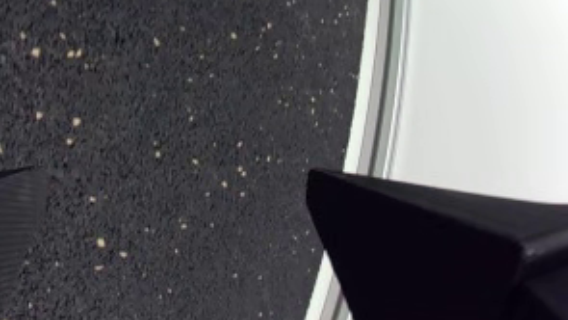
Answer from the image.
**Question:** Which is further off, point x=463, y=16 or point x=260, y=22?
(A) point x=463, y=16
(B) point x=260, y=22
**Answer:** A

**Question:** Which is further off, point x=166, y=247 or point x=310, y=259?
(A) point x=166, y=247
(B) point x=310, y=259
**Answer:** B

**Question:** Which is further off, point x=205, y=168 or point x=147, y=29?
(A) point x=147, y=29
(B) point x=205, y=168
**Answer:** B

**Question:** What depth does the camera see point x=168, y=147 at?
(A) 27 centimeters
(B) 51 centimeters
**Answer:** A

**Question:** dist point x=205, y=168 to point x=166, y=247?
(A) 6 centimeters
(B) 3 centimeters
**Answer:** A

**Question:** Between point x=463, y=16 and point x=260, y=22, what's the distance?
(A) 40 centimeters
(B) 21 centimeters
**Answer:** A

